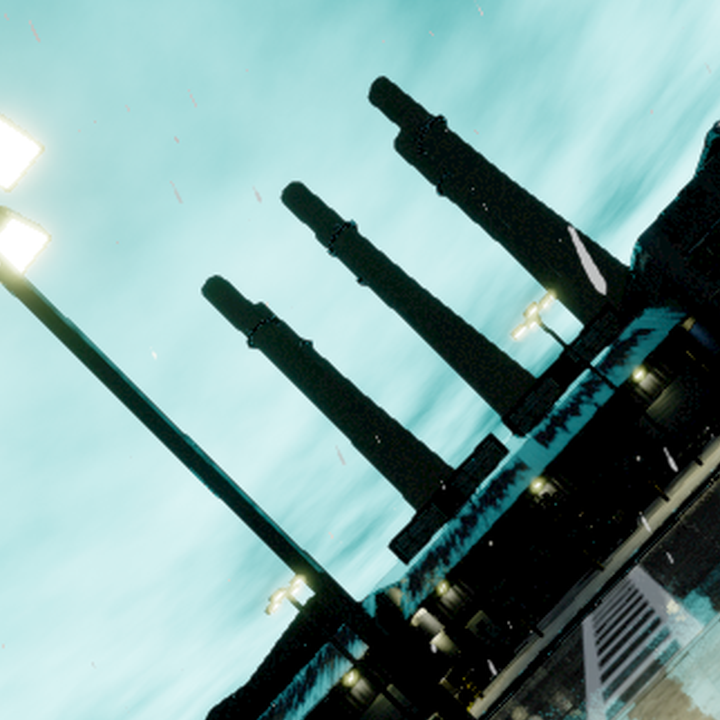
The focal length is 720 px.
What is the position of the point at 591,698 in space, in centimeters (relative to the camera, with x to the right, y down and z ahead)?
(478, 701, 1337)

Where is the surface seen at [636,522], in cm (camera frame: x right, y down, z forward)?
(1355, 789, 3272)

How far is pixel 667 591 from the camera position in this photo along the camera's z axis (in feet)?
50.7

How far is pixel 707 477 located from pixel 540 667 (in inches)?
359

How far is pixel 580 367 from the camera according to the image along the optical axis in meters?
48.1

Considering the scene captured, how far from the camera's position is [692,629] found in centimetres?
1120

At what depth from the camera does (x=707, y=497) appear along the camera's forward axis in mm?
21779

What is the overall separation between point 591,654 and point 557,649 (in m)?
6.52

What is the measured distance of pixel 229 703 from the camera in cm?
4148

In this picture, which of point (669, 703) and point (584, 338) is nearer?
point (669, 703)

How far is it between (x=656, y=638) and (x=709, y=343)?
3346 centimetres

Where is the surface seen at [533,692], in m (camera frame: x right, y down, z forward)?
(5.38, 10.36, 20.43)

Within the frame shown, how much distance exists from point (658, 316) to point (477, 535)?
55.8ft

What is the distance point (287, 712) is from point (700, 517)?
26561 mm

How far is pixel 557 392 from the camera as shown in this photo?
4840 cm

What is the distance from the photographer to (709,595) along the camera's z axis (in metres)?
12.0

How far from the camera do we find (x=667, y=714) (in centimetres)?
807

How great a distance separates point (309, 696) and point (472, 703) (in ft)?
29.9

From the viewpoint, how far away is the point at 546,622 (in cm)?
3312
